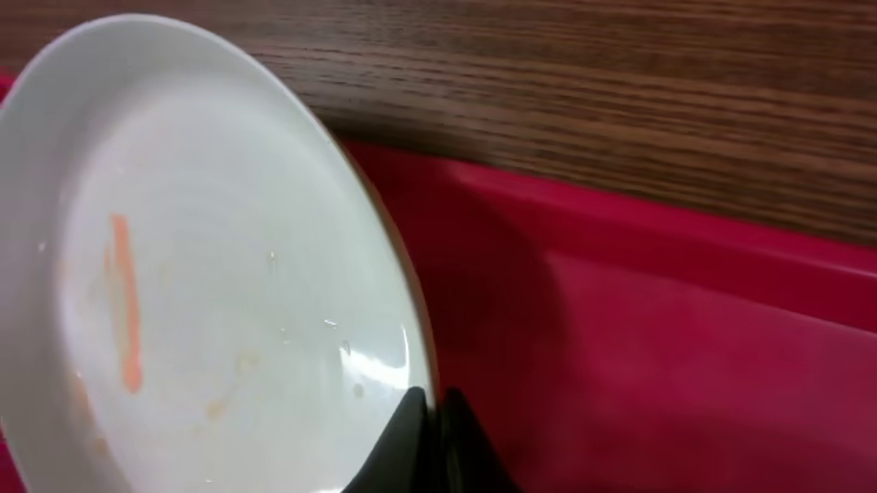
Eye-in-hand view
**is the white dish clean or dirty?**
It's dirty, with orange smears and some droplets on it.

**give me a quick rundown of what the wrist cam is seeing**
A white dish with orange smears and a few droplets is tilted on the left, with the dark gripper tips at its rim. Behind it is a pinkish-red tray or bin with a smooth surface. Dark brown wood grain runs across the top.

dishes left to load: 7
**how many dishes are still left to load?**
7 dishes

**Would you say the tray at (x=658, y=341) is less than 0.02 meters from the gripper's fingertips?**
No

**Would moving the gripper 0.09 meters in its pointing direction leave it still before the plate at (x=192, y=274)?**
No

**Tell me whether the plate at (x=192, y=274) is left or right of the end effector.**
Left

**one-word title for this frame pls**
Dish

